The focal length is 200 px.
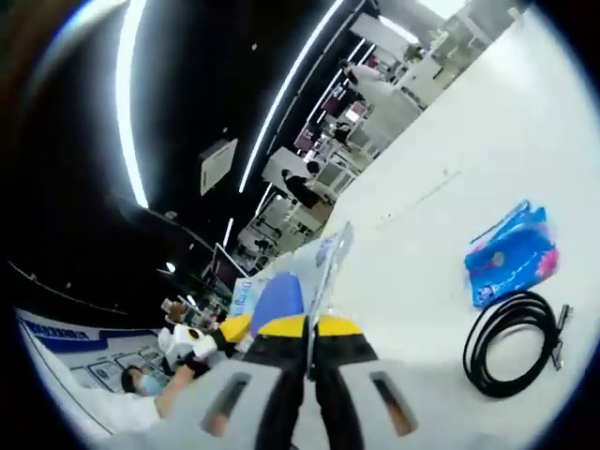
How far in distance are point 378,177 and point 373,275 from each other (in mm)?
519

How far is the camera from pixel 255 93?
9.167 feet

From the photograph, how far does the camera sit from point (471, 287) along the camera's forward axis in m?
0.177

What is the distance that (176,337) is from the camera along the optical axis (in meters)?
0.208

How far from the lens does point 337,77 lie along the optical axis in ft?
14.099

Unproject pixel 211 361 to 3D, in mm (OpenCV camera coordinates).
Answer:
(-128, 176, 191)

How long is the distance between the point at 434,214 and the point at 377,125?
107.2 cm

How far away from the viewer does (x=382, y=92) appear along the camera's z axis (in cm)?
180.2

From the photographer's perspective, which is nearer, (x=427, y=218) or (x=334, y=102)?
(x=427, y=218)

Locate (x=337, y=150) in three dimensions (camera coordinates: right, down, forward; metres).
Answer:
(0.539, -1.481, 3.528)

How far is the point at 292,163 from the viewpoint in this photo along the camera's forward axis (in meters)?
5.798

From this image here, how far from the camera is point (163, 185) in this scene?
2.339m

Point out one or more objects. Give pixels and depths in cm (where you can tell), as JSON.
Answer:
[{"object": "white tabletop", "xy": [422, 234], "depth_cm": 34.8}, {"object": "blue pouch", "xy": [510, 262]}]

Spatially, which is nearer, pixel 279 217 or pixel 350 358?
pixel 350 358

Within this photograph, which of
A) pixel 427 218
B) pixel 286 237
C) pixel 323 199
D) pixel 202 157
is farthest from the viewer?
pixel 286 237

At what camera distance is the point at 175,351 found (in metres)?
0.195

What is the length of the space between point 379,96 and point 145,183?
321.6 centimetres

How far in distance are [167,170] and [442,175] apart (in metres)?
3.098
